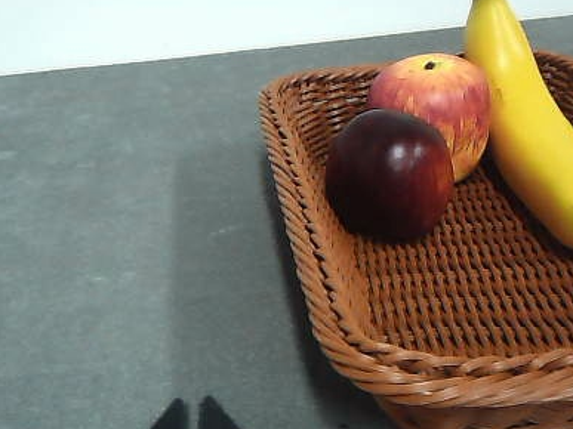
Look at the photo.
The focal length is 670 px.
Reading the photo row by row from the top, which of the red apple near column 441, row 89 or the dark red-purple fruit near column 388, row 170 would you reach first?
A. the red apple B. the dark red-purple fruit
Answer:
A
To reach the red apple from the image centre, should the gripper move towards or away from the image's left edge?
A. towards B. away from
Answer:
B
